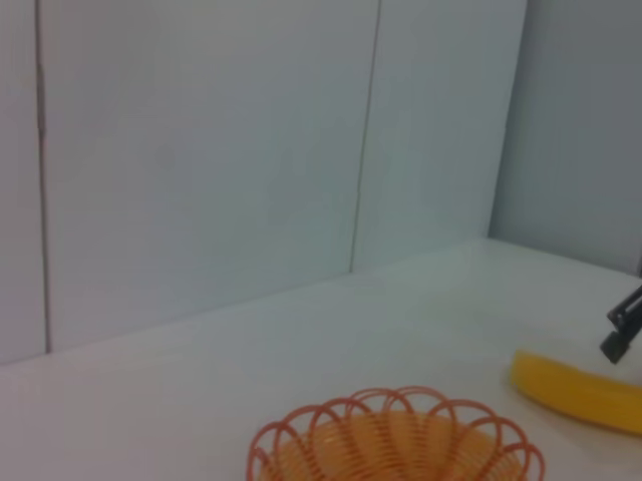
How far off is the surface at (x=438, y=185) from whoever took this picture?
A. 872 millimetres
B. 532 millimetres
A
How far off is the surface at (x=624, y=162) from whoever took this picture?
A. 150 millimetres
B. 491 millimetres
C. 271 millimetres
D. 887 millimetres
D
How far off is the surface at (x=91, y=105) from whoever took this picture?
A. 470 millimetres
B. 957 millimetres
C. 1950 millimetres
A
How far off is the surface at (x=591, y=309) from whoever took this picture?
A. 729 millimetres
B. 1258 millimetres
A
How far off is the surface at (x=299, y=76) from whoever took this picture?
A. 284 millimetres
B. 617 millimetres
B
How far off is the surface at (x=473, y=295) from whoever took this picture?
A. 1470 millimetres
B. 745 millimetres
B
